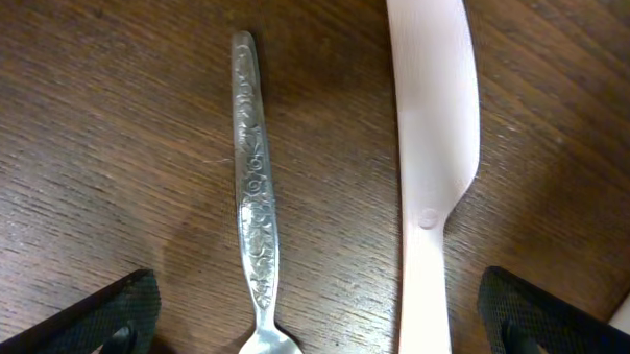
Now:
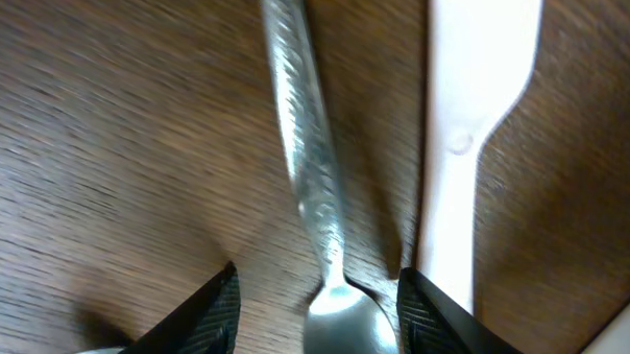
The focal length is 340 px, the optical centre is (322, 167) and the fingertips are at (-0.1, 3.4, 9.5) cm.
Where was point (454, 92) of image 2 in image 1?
[421, 182]
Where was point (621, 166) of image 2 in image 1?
[562, 229]
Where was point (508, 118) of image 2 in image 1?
[465, 198]
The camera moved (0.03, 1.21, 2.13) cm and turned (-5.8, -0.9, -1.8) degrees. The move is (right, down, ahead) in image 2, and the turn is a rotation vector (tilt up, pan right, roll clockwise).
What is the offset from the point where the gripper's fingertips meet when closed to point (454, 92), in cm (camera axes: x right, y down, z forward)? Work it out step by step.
Same point in image 1: (421, 182)
Lens distortion: small
With the camera's turn undone = (421, 182) rotated by (5.8, 0.9, 1.8) degrees = (427, 151)
Shift in y = 151 − 92 = 59 px
Pixels from centre = 151 − 167 = -16 px
Depth = (focal length × move down − pixels from centre × move ahead) / shift = (340 × 1.21 − (-16) × 2.13) / 59 = (411.4 − (-34.08)) / 59 = 445.48 / 59 = 7.6 cm
Right of the camera = (x − centre x) × depth / focal length = (454 − 322) × 7.6 / 340 = 3.0 cm
Down from the camera = (y − centre y) × depth / focal length = (92 − 167) × 7.6 / 340 = -1.7 cm
From the fingertips = (right, down, depth) − fingertips = (3.0, -1.7, 7.6) − (-0.1, 3.4, 9.5) = (3.1, -5.1, -1.9) cm
Would closing now pinch that exact spot? no
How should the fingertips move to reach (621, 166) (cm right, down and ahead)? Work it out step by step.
Same point in image 1: (562, 229)
Lens distortion: small
With the camera's turn undone = (562, 229) rotated by (5.8, 0.9, 1.8) degrees = (565, 202)
Shift in x = 565 − 621 = -56 px
Pixels from centre = 565 − 322 = 243 px
Depth = (focal length × move right − pixels from centre × move ahead) / shift = (340 × 0.03 − 243 × 2.13) / (-56) = (10.2 − 517.59) / (-56) = -507.39 / (-56) = 9.1 cm
Right of the camera = (x − centre x) × depth / focal length = (621 − 322) × 9.1 / 340 = 8.0 cm
Down from the camera = (y − centre y) × depth / focal length = (166 − 167) × 9.1 / 340 = 0.0 cm
From the fingertips = (right, down, depth) − fingertips = (8.0, 0.0, 9.1) − (-0.1, 3.4, 9.5) = (8.1, -3.4, -0.4) cm
Would closing now pinch that exact spot? no
